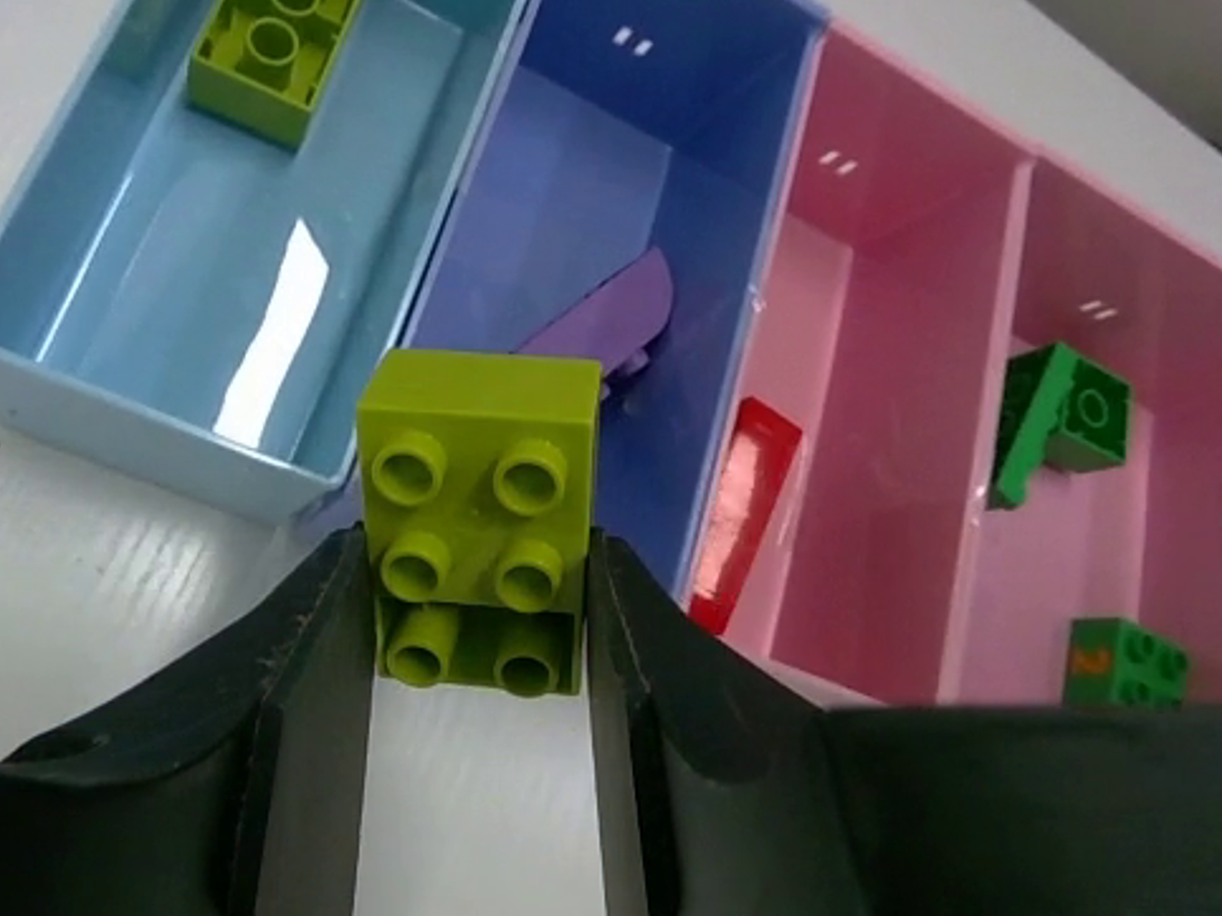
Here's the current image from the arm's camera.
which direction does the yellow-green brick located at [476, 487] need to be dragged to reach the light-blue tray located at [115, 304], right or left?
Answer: left
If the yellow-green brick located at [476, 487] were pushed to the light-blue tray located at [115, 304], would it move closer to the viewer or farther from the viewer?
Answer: farther
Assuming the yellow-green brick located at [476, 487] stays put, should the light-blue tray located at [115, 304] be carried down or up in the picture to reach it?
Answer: down
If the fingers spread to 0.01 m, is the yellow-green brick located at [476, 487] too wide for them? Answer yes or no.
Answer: yes
